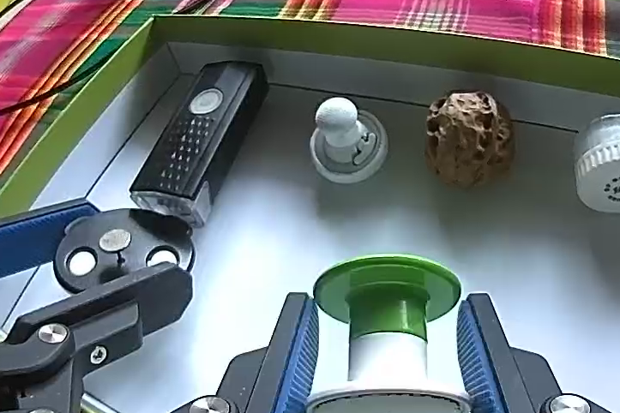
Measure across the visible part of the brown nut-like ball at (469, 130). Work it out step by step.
Actual span: about 2.8 cm
Edge pixels: (469, 92), (469, 186)
Span in the image = 186 - 92 = 94 px
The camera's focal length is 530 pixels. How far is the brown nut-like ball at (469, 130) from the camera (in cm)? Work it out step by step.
Depth = focal length * actual span / span in the image = 530 * 2.8 / 94 = 15.8 cm
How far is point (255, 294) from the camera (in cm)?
15.6
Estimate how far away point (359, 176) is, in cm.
16.9
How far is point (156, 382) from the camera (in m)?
0.140
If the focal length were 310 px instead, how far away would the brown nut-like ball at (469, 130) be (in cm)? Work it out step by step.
Depth = focal length * actual span / span in the image = 310 * 2.8 / 94 = 9.2 cm
